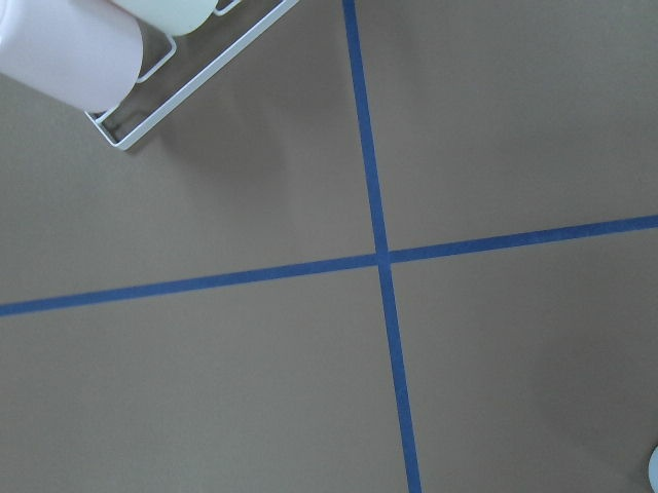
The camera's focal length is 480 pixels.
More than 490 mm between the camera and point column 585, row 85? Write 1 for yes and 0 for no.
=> 0
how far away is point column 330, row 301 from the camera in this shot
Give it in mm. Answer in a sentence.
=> Along the camera's viewing axis, point column 330, row 301 is 389 mm out.
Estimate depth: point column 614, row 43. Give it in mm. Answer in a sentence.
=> The distance between the lens and point column 614, row 43 is 377 mm.
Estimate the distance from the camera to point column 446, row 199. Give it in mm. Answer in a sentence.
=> By my estimate, point column 446, row 199 is 384 mm from the camera.
